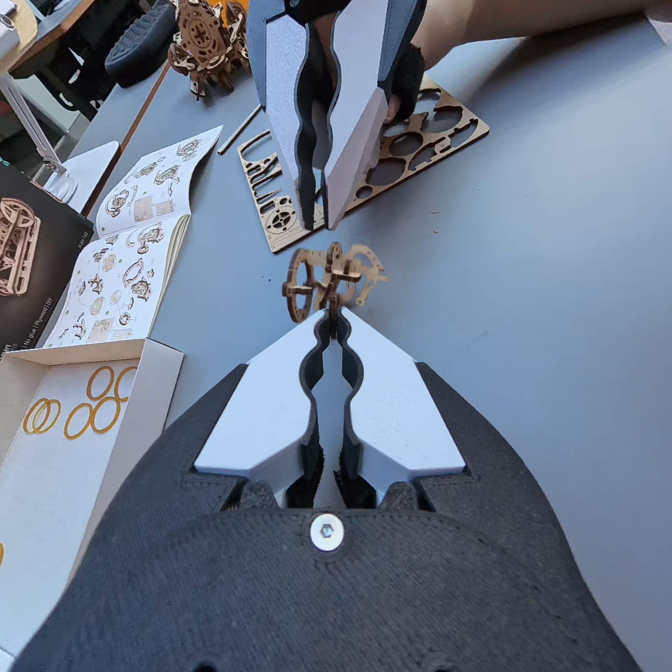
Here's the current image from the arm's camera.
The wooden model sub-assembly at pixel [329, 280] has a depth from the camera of 14 cm.
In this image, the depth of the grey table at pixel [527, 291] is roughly 15 cm.
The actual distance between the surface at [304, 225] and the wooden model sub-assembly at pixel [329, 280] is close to 4 cm.
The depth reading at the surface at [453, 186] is 19 cm.
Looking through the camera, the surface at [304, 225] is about 16 cm away.
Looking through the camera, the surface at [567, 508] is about 11 cm away.
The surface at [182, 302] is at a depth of 24 cm.
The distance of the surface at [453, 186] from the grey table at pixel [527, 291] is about 9 cm.
